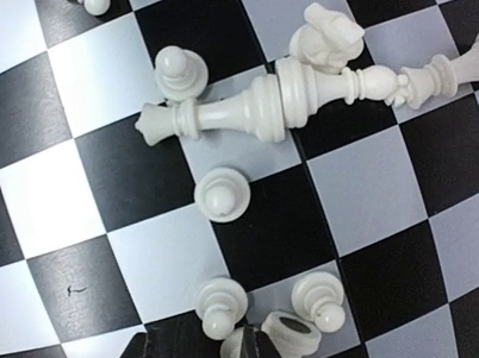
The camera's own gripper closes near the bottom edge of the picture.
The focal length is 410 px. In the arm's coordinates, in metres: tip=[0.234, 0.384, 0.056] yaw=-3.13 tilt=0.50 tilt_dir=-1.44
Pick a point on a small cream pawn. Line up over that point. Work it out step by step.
Small cream pawn: at (181, 75)
Going straight down, the gripper lands at: (204, 325)
Offset right in the image ~ -0.005 m
Offset up in the image ~ 0.071 m
Image right, in the arm's axes = (cos(yaw), sin(yaw)) = (cos(-3.13), sin(-3.13)) = (-1.000, -0.012)
Image up, in the arm's axes = (-sin(yaw), cos(yaw)) = (0.012, -1.000)
Move = offset right * image right + offset up * image up = -0.005 * (-1.000, -0.012) + 0.071 * (0.012, -1.000) = (0.006, -0.071) m
Goal = tip + move = (0.234, 0.384) + (0.006, -0.071) = (0.240, 0.313) m
Length of the move = sqrt(0.006**2 + (-0.071)**2) = 0.071 m
Lined up to begin with (within 0.02 m)? 0.071 >= 0.02, so no
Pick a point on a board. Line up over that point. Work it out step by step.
Board: at (70, 242)
Going straight down, the gripper lands at: (204, 325)
Offset right in the image ~ -0.043 m
Offset up in the image ~ 0.022 m
Image right, in the arm's axes = (cos(yaw), sin(yaw)) = (cos(-3.13), sin(-3.13)) = (-1.000, -0.012)
Image up, in the arm's axes = (-sin(yaw), cos(yaw)) = (0.012, -1.000)
Move = offset right * image right + offset up * image up = -0.043 * (-1.000, -0.012) + 0.022 * (0.012, -1.000) = (0.043, -0.021) m
Goal = tip + move = (0.234, 0.384) + (0.043, -0.021) = (0.277, 0.363) m
Length of the move = sqrt(0.043**2 + (-0.021)**2) = 0.048 m
Lined up to begin with (within 0.02 m)? 0.048 >= 0.02, so no
